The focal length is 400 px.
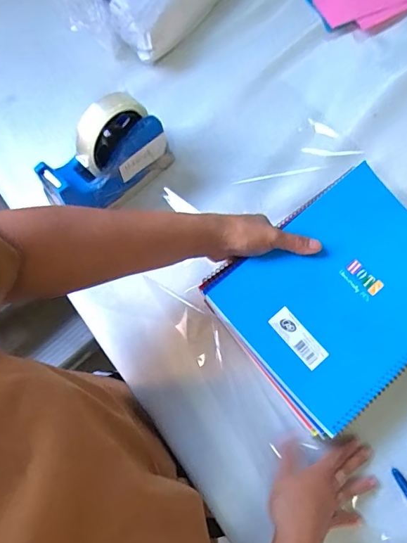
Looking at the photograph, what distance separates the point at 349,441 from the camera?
1.408ft

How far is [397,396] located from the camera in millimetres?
459

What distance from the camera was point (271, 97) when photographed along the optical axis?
604 mm

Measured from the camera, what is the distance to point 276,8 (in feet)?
2.113

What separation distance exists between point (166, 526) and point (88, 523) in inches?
2.99

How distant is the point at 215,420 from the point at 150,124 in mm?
357

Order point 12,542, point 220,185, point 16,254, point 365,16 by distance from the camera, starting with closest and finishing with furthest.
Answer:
point 12,542 → point 16,254 → point 220,185 → point 365,16

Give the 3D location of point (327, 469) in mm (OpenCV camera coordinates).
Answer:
(132, 210, 392)

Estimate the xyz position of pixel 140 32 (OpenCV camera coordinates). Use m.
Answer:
(-0.080, -0.303, 0.590)

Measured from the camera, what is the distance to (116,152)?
1.637 ft

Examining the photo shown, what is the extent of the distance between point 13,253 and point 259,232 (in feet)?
0.770

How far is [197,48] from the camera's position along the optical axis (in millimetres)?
637

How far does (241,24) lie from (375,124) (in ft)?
0.781

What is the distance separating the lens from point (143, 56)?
1.969 feet

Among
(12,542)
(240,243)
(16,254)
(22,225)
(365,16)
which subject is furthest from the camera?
(365,16)

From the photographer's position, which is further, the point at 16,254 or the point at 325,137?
the point at 325,137

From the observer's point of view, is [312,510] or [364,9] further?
[364,9]

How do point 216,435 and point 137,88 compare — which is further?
point 137,88

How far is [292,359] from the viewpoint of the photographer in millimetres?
424

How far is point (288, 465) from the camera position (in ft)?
1.215

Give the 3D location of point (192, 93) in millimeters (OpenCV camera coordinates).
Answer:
(-12, -237, 603)

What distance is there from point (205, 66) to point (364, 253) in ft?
1.161

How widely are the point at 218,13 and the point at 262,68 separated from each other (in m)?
0.111
